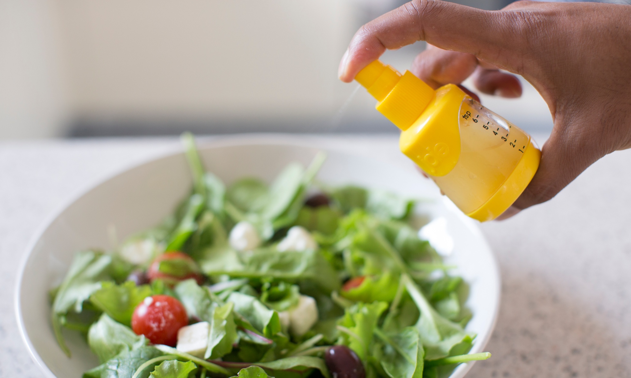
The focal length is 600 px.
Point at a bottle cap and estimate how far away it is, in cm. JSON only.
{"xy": [395, 92], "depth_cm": 23.1}
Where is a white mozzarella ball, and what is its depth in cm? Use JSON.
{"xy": [303, 316], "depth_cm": 29.3}
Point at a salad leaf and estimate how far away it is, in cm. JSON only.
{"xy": [272, 266], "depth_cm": 31.5}
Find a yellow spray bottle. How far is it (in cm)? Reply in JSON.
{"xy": [455, 141], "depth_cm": 22.5}
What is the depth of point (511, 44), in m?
0.214
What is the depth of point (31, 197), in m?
0.411
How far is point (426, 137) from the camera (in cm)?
22.4
